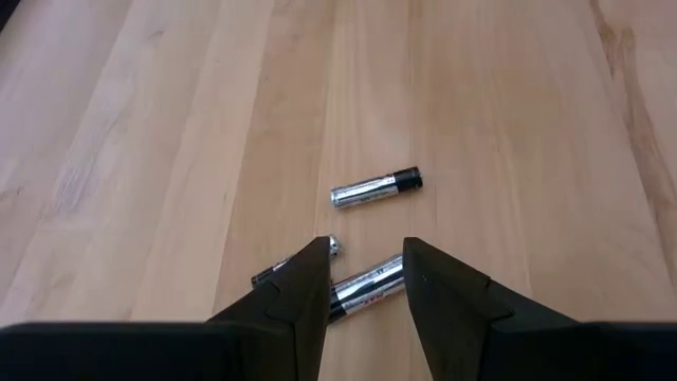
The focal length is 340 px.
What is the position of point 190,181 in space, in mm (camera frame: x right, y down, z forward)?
(-87, -7, 197)

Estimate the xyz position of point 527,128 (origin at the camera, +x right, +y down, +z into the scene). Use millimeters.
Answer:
(87, -31, 159)

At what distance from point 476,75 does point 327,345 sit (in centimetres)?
15.0

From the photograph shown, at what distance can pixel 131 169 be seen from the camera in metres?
0.21

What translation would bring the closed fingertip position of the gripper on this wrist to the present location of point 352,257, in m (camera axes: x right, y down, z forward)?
(-0.005, 0.010, 0.046)

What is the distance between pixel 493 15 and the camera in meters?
0.19

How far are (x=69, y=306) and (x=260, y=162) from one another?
13.0 cm

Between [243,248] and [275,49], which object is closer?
[243,248]

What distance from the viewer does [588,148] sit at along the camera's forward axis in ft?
0.49

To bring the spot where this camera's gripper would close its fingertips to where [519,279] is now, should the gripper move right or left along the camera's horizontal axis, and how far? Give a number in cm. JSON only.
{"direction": "right", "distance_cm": 6.1}

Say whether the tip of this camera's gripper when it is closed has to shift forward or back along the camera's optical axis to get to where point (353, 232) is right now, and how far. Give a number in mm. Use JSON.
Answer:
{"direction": "forward", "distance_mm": 51}

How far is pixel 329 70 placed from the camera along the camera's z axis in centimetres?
20.3

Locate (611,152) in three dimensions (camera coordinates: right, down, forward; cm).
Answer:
(11.6, -1.8, 14.5)

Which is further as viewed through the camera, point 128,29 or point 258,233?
point 128,29

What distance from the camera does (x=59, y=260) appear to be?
0.20m

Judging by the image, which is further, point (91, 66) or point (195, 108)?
point (91, 66)

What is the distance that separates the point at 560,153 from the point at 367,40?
123 millimetres

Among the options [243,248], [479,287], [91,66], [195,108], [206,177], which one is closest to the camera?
[479,287]

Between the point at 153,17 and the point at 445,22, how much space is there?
231 mm

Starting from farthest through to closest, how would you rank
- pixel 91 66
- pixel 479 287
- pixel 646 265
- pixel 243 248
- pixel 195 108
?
1. pixel 91 66
2. pixel 195 108
3. pixel 243 248
4. pixel 646 265
5. pixel 479 287

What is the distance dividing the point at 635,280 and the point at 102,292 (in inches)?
9.67

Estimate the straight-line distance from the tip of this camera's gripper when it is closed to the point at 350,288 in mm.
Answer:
39

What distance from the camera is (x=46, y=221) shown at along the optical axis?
215 mm

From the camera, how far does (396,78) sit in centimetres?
18.9

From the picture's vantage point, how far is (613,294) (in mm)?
125

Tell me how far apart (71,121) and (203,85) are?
11.1 centimetres

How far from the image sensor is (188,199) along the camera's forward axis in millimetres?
192
